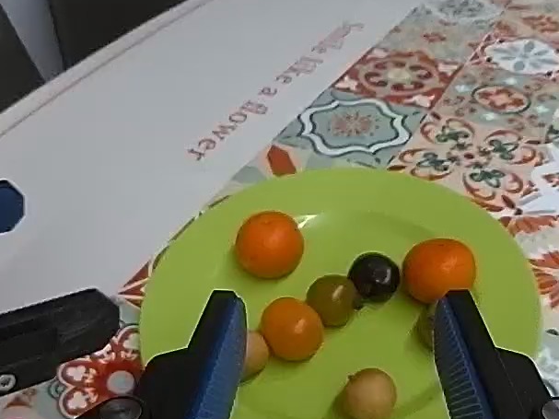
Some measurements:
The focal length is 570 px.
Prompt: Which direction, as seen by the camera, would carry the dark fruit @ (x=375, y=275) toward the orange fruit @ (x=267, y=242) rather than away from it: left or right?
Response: left

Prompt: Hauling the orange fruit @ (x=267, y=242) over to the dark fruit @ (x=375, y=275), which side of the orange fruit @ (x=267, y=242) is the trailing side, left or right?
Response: left

